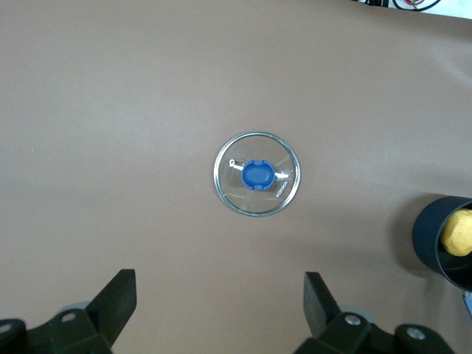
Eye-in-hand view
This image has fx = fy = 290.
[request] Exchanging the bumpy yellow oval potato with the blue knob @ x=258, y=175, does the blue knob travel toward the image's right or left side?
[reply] right
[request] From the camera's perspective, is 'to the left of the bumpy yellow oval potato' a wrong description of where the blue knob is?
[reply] no
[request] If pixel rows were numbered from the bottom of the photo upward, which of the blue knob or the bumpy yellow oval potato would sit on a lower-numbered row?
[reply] the bumpy yellow oval potato
